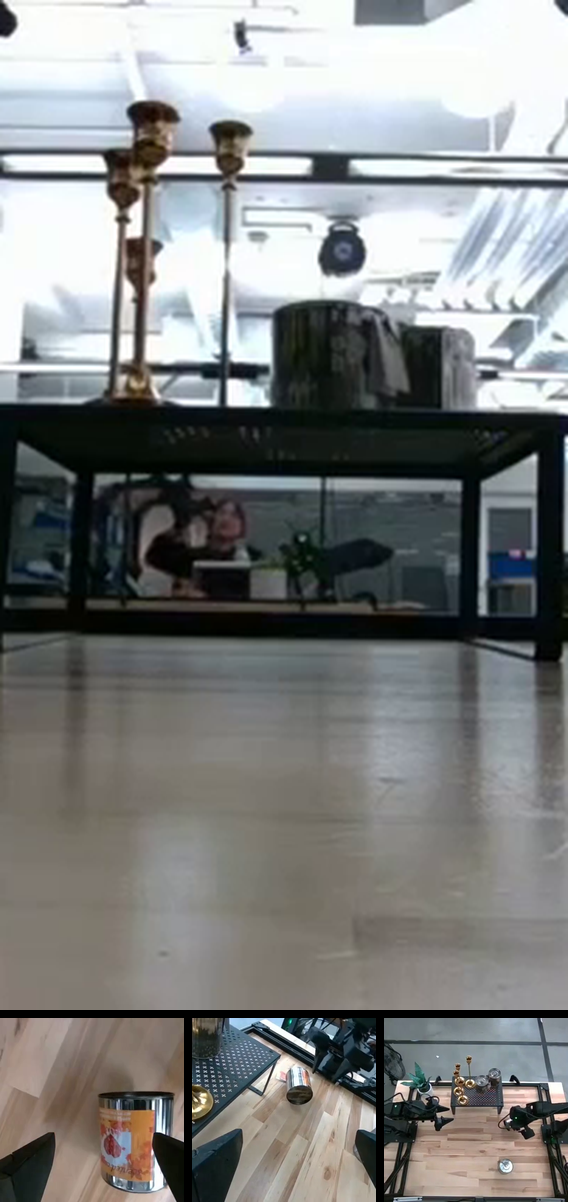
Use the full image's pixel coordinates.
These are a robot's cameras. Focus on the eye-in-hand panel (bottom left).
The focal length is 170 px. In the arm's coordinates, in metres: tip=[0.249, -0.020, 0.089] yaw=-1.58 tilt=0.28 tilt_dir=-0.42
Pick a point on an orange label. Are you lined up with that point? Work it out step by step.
Orange label: at (134, 1138)
Spot straight below the gripper: (90, 1115)
Offset right in the image ~ 0.032 m
Offset up in the image ~ -0.011 m
Image right, in the arm's axes = (cos(yaw), sin(yaw)) = (cos(-1.58), sin(-1.58)) = (-0.009, -1.000)
Image up, in the arm's axes = (-sin(yaw), cos(yaw)) = (1.000, -0.009)
Move = offset right * image right + offset up * image up = 0.032 * (-0.009, -1.000) + (-0.011) * (1.000, -0.009) = (-0.011, -0.032) m
New position = tip + move = (0.249, -0.020) + (-0.011, -0.032) = (0.238, -0.052) m
Length of the move = sqrt((-0.011)**2 + (-0.032)**2) = 0.034 m
Lined up (within 0.02 m)? 0.034 >= 0.02, so no
